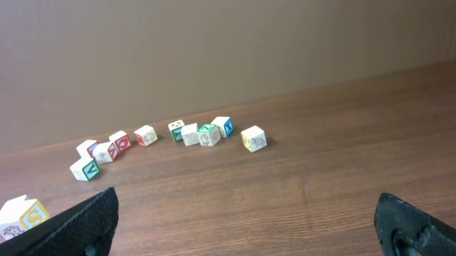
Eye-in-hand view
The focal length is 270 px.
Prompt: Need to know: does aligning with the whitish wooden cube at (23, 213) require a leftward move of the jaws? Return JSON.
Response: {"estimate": true}

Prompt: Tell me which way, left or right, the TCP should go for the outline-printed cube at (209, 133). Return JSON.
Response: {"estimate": "left"}

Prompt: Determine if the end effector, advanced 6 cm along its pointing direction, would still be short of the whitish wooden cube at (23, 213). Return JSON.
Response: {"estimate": true}

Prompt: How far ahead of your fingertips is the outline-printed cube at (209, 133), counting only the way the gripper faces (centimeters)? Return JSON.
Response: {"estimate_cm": 35.1}

